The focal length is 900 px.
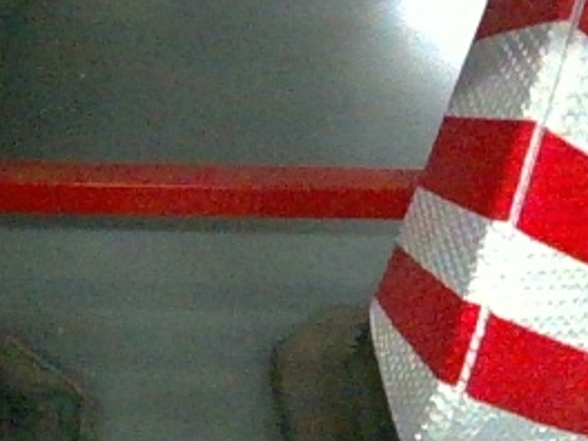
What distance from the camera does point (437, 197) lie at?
0.668m

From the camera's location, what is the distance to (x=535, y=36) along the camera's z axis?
0.518m

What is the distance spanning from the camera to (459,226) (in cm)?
62.7

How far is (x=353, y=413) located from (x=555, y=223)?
1.038 ft

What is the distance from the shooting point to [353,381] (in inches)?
33.25

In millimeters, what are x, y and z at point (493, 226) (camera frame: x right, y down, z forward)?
(121, 3, 562)

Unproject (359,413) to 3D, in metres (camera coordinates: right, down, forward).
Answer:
(0.056, 0.167, 0.809)

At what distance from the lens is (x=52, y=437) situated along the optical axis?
744 millimetres

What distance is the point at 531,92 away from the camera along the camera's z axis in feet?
1.663

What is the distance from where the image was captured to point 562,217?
1.882 feet

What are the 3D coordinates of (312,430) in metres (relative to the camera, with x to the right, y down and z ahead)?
(0.016, 0.182, 0.804)

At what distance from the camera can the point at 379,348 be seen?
2.575ft

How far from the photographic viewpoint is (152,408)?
2.821 feet
